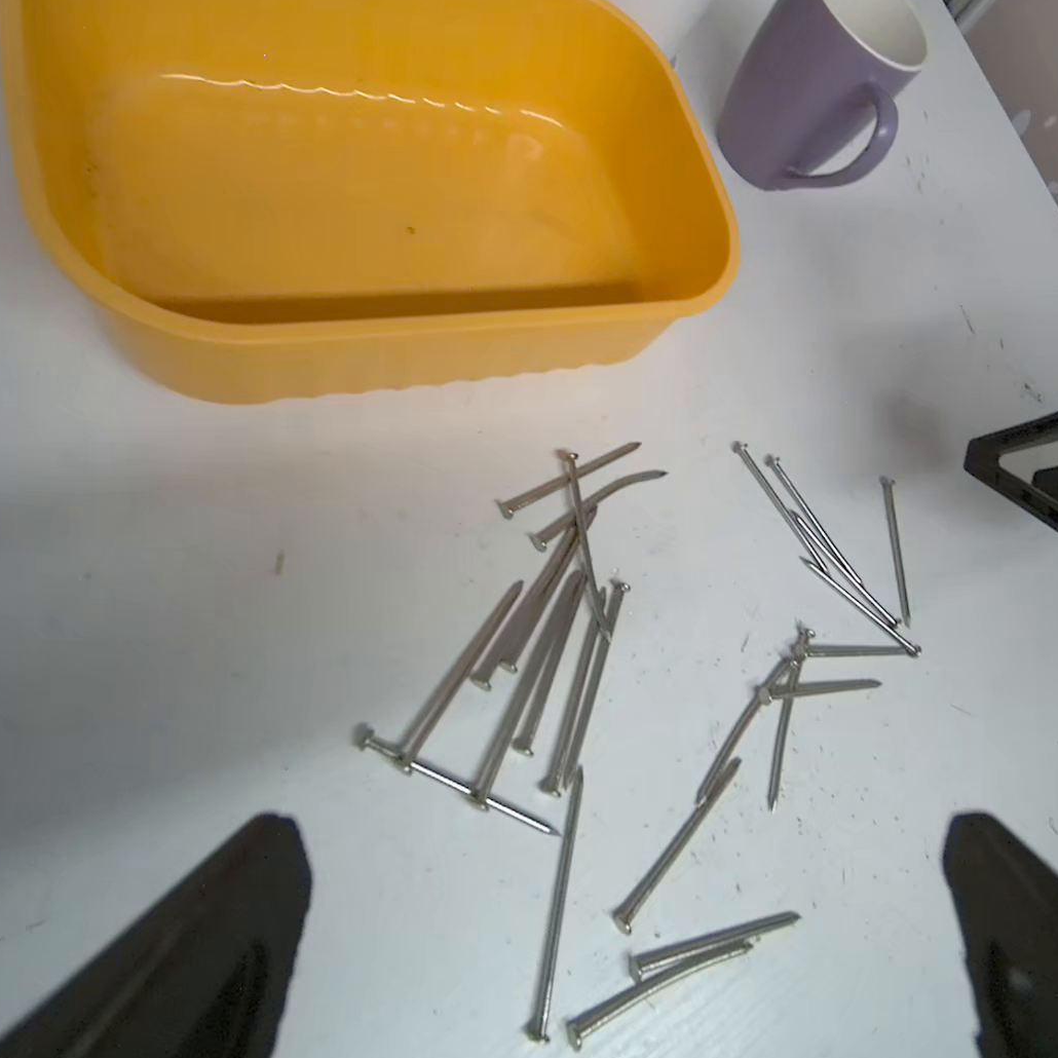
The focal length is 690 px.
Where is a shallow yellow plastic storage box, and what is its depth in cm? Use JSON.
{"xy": [365, 167], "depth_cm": 30.1}
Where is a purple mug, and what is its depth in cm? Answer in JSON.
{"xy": [837, 51], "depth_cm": 34.7}
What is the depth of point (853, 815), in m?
0.296
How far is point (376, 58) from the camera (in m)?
0.301
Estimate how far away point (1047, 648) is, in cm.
39.5
